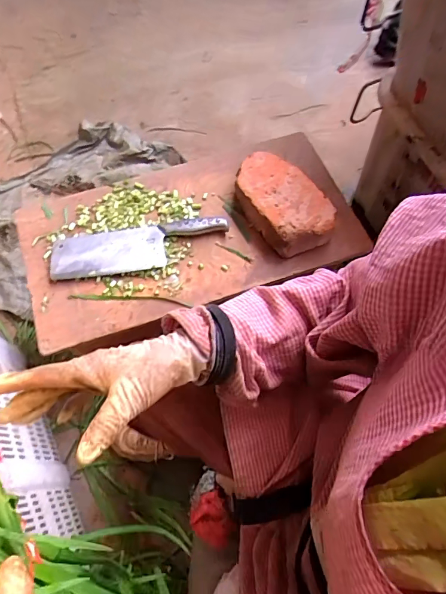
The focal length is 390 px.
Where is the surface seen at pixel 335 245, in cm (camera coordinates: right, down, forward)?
(20.1, -9.1, 69.4)

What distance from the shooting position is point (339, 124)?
4.152 feet

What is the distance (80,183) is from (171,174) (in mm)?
475

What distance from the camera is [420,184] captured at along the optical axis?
2.633 ft

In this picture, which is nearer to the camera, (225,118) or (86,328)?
(86,328)

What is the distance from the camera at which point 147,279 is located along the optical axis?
2.182ft

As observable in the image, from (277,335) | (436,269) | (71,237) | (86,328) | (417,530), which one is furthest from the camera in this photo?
(71,237)

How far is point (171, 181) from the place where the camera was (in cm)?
76.6

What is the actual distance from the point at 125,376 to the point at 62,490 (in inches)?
21.72

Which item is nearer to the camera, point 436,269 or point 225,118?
point 436,269

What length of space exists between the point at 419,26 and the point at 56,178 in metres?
0.96

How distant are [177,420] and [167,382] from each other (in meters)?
0.15

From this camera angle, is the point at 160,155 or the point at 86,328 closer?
the point at 86,328

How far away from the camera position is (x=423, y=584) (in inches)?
7.91

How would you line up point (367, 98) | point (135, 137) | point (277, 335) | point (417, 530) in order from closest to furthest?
point (417, 530), point (277, 335), point (367, 98), point (135, 137)

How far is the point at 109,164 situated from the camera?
1.17 metres

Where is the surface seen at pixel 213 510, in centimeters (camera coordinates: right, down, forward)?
(-1.5, 33.2, 60.4)

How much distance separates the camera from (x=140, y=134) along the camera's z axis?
1241mm

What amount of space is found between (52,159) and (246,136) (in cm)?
61.0

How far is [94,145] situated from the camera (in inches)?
47.00

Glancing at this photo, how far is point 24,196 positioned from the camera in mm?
1085

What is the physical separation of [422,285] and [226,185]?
0.55 m

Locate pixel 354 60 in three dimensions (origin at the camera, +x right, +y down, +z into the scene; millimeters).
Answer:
(284, -511, 839)
